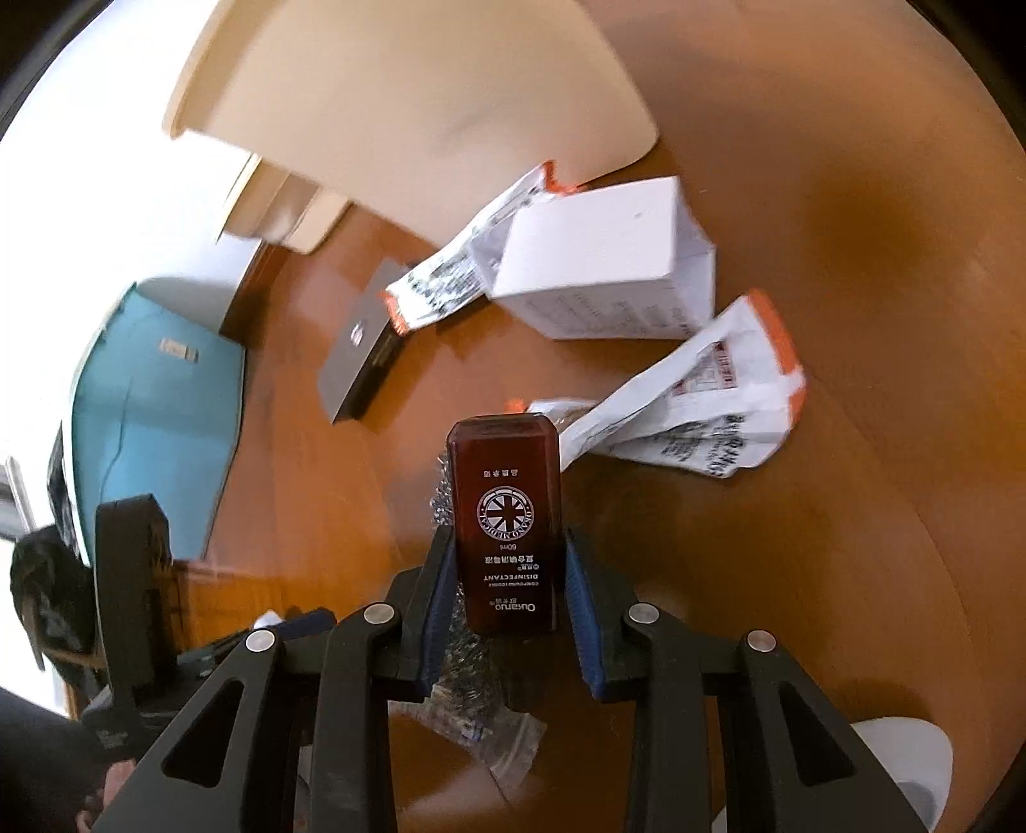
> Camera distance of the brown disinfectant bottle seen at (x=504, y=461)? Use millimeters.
109mm
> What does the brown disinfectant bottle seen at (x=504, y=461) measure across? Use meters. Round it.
0.03m
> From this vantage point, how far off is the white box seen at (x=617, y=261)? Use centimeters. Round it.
14cm
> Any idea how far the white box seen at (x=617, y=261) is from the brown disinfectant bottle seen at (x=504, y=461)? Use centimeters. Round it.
9cm
